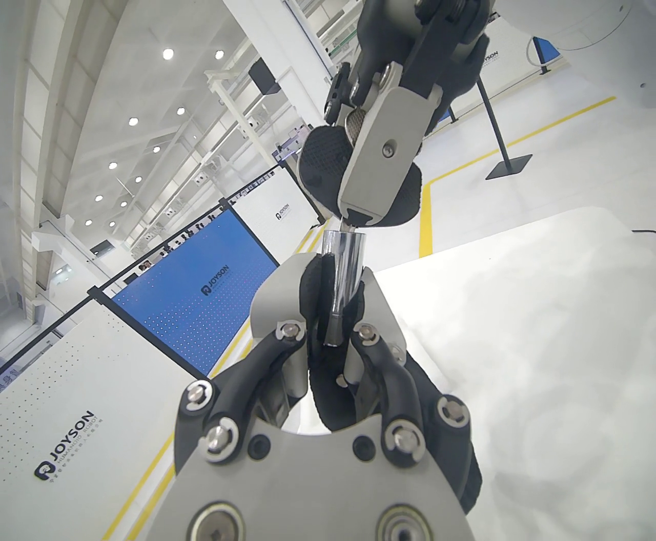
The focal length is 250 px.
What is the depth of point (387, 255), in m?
2.098
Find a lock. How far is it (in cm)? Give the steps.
Location: (341, 277)
Edge pixels: (335, 346), (344, 231)
Size in the image = √((344 − 335)² + (346 − 231)²) = 115 px
Physical size ≈ 4.7 cm
Distance from the camera = focal length × physical size ÷ size in the image = 250 × 4.7 ÷ 115 = 10.2 cm
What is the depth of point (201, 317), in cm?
217.3
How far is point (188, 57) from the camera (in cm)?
394.9
